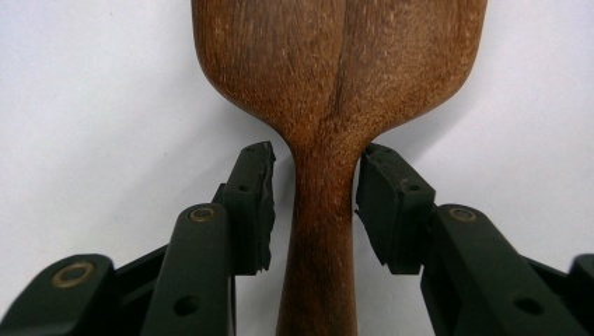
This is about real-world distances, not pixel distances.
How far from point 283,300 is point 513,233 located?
89 mm

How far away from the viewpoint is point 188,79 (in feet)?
0.40

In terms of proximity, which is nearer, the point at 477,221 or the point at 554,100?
the point at 477,221

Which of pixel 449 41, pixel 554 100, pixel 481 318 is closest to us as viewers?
pixel 481 318

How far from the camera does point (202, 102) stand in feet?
0.40

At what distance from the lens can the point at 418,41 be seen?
72mm

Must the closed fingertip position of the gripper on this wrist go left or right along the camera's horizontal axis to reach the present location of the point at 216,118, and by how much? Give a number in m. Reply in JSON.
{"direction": "left", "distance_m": 0.042}

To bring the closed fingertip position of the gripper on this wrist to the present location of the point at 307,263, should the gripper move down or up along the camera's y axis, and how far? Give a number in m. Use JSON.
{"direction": "down", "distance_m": 0.024}

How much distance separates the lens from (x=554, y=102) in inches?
4.39

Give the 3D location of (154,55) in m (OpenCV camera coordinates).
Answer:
(-0.057, -0.046, 0.122)

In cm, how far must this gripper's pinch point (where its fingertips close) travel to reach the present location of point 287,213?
2.2

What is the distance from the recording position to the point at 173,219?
12.2 cm

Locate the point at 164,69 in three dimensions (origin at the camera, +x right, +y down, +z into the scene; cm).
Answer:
(-5.3, -4.0, 12.2)

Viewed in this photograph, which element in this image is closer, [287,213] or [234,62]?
[234,62]

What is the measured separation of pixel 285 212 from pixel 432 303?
63mm

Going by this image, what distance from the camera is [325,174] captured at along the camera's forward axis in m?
0.08

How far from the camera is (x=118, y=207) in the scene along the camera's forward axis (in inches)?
4.85

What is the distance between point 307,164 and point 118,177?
0.286ft

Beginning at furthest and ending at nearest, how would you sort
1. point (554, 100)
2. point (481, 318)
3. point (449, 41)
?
point (554, 100)
point (449, 41)
point (481, 318)

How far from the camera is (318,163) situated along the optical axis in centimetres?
7.9

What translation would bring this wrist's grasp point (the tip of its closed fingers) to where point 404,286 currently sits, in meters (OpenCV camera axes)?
(0.031, 0.043, 0.004)

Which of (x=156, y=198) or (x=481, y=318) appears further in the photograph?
(x=156, y=198)

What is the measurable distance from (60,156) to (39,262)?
0.148 ft

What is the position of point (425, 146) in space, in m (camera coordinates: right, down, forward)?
(0.048, -0.008, 0.115)

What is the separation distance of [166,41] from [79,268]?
0.10 meters

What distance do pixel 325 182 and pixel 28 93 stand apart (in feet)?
0.43

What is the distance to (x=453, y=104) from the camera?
0.11 m
